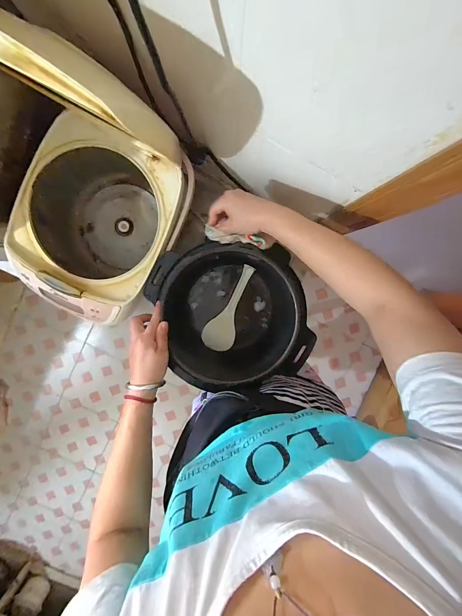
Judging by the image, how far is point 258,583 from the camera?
0.605 feet

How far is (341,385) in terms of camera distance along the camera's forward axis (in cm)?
138.4

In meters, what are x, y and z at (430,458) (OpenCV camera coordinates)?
(0.145, 0.109, 0.197)

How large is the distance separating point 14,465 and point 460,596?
6.559ft

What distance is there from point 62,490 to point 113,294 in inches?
64.69

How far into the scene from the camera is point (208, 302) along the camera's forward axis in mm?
595

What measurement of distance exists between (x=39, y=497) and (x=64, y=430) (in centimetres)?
41.7

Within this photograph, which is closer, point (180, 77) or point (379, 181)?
point (379, 181)

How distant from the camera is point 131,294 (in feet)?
1.631

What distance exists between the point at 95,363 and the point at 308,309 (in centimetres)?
113.3

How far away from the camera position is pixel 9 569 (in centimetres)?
150.4

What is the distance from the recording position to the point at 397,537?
0.556 feet

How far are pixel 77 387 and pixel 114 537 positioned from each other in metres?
1.278

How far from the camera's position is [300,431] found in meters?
0.292

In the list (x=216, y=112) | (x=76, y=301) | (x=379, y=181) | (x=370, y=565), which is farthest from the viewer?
(x=76, y=301)

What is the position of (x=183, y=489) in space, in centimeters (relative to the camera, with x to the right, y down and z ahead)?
(-5.1, 19.4, 29.0)

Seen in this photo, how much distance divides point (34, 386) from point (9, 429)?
0.270 meters

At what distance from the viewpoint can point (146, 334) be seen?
43.9cm

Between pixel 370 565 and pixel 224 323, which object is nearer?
pixel 370 565

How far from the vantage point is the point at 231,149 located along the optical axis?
47.0cm

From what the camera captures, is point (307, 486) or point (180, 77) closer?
point (307, 486)

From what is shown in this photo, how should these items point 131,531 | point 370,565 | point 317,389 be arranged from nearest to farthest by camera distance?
point 370,565 → point 131,531 → point 317,389

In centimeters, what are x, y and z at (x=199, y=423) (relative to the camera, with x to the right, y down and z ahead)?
(-4.9, 17.7, 41.6)
